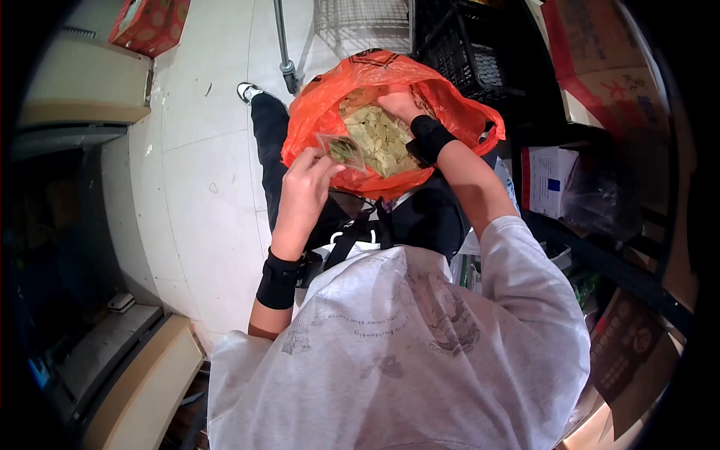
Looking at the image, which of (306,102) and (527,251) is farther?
(306,102)

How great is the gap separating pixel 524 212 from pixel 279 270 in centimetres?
115.8

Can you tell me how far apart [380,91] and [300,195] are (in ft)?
1.44

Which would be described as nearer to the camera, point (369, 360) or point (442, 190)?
point (369, 360)

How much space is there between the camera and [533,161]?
2.542 ft

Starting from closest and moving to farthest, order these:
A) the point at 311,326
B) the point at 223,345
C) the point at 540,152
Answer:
1. the point at 311,326
2. the point at 223,345
3. the point at 540,152

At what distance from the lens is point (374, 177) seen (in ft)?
1.93

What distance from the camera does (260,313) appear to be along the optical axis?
0.36 m

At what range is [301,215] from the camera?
1.077 feet

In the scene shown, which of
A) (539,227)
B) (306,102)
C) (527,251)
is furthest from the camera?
(539,227)

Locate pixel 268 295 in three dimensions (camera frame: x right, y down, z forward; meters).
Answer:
(-0.141, 0.118, 0.355)

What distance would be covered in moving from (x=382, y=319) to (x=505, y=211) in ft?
0.77

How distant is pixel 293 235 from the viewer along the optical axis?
0.34 m

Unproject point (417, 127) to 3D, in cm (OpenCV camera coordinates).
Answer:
(13.0, -19.7, 42.3)

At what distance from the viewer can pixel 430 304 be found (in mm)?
286

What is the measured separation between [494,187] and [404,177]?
246 millimetres

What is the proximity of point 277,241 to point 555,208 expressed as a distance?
1.02 metres

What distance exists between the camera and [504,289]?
8.33 inches

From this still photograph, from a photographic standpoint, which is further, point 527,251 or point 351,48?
point 351,48

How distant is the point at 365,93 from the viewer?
1.822 feet

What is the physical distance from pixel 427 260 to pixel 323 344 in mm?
255

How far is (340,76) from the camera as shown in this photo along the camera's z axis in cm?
44.9

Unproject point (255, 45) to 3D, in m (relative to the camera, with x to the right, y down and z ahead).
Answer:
(-0.489, -0.905, 0.820)
